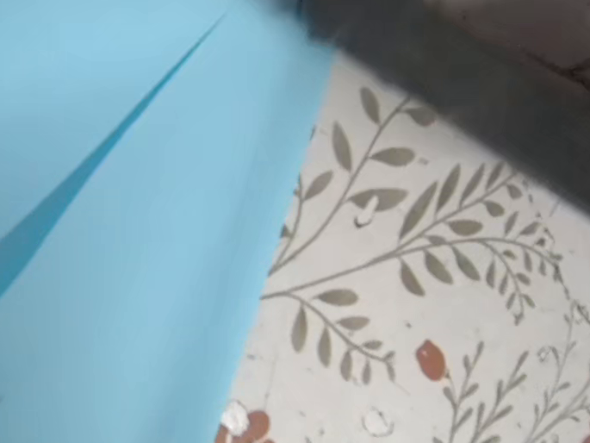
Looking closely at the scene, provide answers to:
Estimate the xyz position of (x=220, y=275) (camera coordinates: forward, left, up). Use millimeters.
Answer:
(100, 13, -9)

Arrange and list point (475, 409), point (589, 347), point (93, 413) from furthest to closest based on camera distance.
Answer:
1. point (589, 347)
2. point (475, 409)
3. point (93, 413)

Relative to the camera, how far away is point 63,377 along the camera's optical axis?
0.273 ft

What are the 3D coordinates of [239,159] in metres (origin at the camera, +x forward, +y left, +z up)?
(0.102, 0.010, 0.010)

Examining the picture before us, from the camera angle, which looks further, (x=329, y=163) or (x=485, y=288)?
(x=485, y=288)

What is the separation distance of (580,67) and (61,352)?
0.13 m

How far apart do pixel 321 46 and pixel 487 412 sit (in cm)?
8.4

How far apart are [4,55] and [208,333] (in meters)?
0.05

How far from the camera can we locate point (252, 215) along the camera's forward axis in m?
0.10

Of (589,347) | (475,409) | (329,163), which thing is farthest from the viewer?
(589,347)

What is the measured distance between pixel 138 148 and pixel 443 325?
0.08m

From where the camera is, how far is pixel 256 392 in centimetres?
10.7

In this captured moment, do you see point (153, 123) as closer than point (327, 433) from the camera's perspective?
Yes

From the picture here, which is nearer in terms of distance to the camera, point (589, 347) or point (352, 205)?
point (352, 205)

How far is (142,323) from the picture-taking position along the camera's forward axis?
9.1cm

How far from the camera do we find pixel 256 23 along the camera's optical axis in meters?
0.10

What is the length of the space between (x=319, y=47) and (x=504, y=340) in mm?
75

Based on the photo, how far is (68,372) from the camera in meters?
0.08

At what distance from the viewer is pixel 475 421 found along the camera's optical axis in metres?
0.14

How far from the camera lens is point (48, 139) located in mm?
81

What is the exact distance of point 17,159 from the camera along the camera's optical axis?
7.9 cm

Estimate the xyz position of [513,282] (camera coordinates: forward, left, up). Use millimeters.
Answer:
(148, -44, -13)

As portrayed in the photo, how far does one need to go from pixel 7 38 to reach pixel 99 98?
16mm
